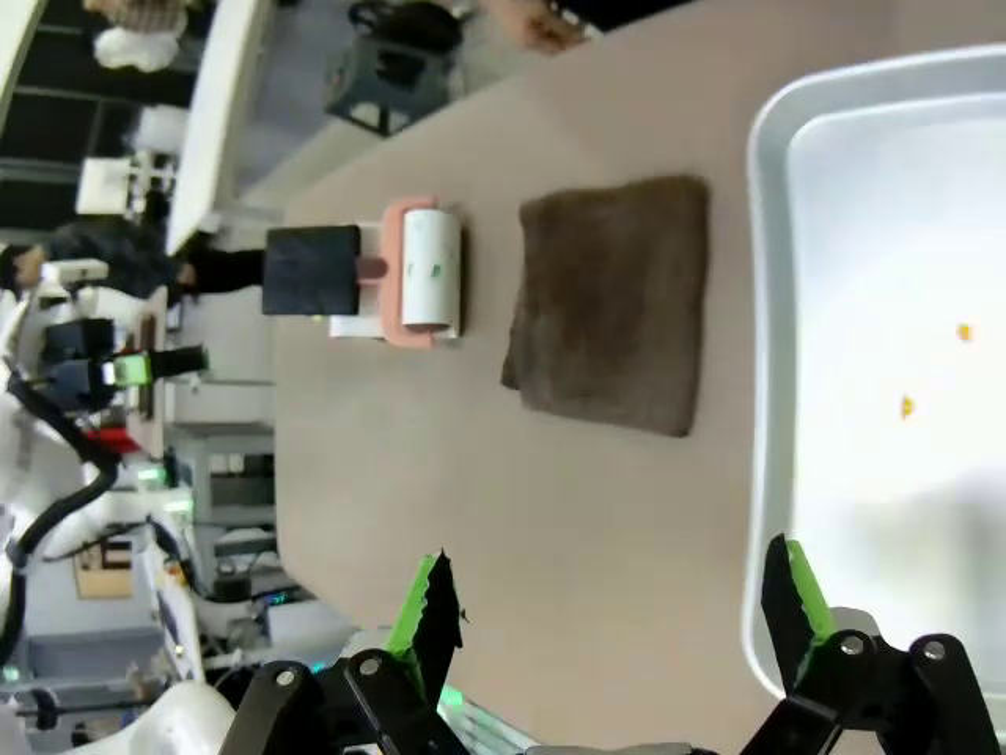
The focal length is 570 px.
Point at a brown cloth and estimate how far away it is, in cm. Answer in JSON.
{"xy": [605, 331], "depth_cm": 38.1}
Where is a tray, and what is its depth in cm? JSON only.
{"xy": [877, 158], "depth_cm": 24.8}
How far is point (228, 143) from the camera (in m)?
1.338
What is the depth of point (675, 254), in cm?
34.2
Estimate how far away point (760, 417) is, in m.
0.283
